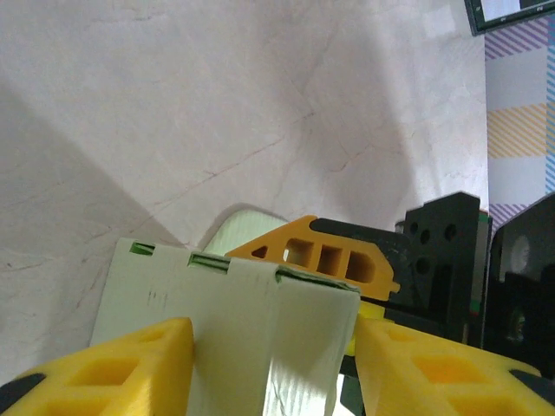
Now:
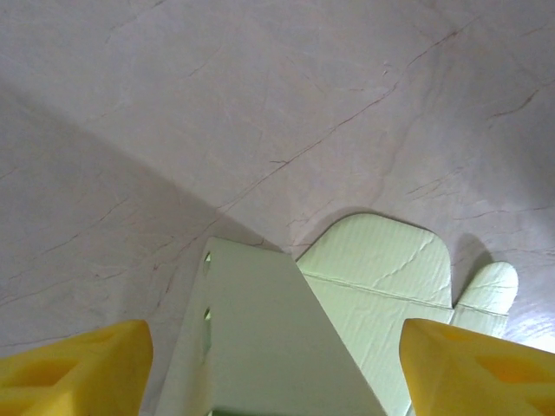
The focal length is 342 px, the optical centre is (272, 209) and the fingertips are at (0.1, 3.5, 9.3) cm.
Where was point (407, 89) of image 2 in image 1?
[289, 141]
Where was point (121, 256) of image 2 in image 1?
[48, 243]
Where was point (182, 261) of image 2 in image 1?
[113, 255]
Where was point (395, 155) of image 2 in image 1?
[281, 185]
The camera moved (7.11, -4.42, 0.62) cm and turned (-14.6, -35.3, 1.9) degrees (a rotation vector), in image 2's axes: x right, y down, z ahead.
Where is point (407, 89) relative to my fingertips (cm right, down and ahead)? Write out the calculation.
In image 1: (289, 141)
Lens distortion: small
Corrected for the turn = (289, 141) rotated by (14.6, 35.3, -1.9) degrees = (554, -1)
Shift in x = 554 - 407 = 147 px
Pixels from centre = 554 - 272 = 282 px
Depth = (focal length * move right - pixels from centre * move ahead) / shift = (342 * 7.11 - 282 * 0.62) / 147 = (2431.62 - 174.84) / 147 = 2256.78 / 147 = 15.4 cm
Right of the camera = (x - centre x) * depth / focal length = (407 - 272) * 15.4 / 342 = 6.1 cm
Down from the camera = (y - centre y) * depth / focal length = (89 - 209) * 15.4 / 342 = -5.4 cm
From the fingertips = (right, down, depth) - fingertips = (6.1, -5.4, 15.4) - (0.1, 3.5, 9.3) = (6.0, -8.9, 6.1) cm
Between the fingers? no
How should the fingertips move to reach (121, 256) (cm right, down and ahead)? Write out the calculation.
In image 1: (48, 243)
Lens distortion: small
Corrected for the turn = (48, 243) rotated by (14.6, 35.3, -1.9) degrees = (284, 157)
Shift in x = 284 - 121 = 163 px
Pixels from centre = 284 - 272 = 12 px
Depth = (focal length * move right - pixels from centre * move ahead) / shift = (342 * 7.11 - 12 * 0.62) / 163 = (2431.62 - 7.44) / 163 = 2424.18 / 163 = 14.9 cm
Right of the camera = (x - centre x) * depth / focal length = (121 - 272) * 14.9 / 342 = -6.6 cm
Down from the camera = (y - centre y) * depth / focal length = (256 - 209) * 14.9 / 342 = 2.0 cm
From the fingertips = (right, down, depth) - fingertips = (-6.6, 2.0, 14.9) - (0.1, 3.5, 9.3) = (-6.7, -1.5, 5.6) cm
Between the fingers? no
